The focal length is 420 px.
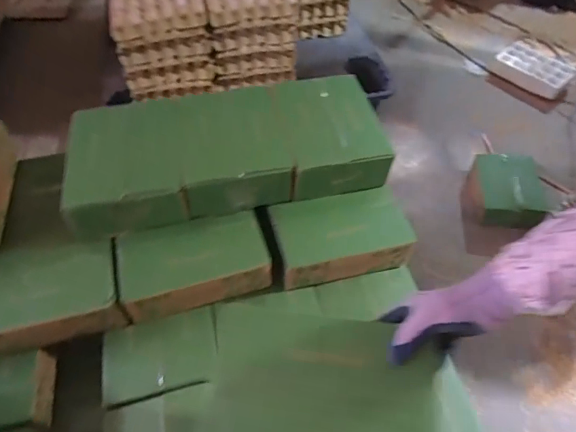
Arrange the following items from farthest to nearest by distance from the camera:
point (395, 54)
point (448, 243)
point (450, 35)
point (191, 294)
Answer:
point (450, 35), point (395, 54), point (448, 243), point (191, 294)

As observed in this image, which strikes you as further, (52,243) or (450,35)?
(450,35)

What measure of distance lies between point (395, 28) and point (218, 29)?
1236mm

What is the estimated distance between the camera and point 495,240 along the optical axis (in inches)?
53.72

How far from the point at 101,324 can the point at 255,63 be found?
4.097 feet

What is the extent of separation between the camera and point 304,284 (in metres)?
0.800

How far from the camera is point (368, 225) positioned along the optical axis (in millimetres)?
796

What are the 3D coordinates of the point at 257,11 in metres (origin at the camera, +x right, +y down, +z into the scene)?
(-0.112, -0.750, 1.548)

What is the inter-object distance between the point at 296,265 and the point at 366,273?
16.0 centimetres

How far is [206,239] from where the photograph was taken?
0.776 m

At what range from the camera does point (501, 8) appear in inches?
95.49

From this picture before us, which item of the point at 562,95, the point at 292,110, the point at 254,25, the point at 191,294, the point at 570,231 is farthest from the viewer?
the point at 562,95

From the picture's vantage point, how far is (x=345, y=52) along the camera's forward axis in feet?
6.071

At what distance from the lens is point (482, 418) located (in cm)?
107.5

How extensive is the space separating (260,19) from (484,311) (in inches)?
55.84

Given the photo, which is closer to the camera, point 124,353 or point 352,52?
point 124,353

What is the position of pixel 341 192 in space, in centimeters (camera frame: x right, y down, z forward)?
(10.5, -4.7, 83.2)

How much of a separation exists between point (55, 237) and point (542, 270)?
778mm

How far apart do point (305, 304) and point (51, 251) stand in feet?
1.549

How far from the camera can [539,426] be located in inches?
41.83

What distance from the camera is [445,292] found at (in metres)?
0.484

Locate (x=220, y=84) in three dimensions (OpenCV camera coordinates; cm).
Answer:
(-27.4, -53.8, 172.4)

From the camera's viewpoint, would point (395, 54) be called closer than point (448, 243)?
No
